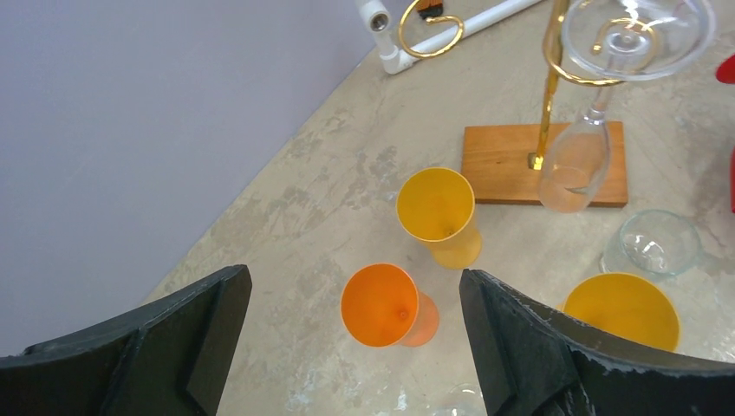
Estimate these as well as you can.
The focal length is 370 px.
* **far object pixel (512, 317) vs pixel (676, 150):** Pixel (676, 150).
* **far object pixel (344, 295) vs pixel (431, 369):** Pixel (431, 369).
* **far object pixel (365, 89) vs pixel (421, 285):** Pixel (365, 89).
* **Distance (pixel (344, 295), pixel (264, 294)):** 27 cm.
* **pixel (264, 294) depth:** 60 cm.
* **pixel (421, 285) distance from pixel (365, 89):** 37 cm.
